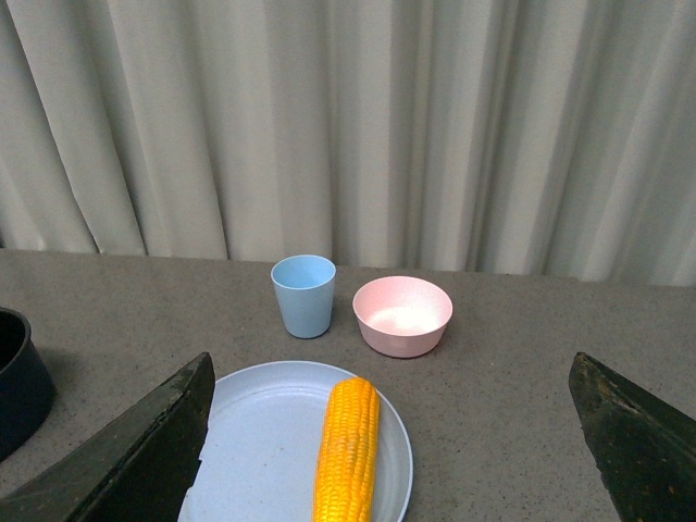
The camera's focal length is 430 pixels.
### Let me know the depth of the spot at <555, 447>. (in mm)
It's 401 millimetres away.

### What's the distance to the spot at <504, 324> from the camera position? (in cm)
Roughly 56.0 centimetres.

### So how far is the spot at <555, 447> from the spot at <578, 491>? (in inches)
Around 1.7 inches.

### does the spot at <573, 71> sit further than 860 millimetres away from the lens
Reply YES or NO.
NO.

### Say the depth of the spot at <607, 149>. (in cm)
Its depth is about 58.9 centimetres.

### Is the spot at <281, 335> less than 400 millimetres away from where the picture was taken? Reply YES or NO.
NO.

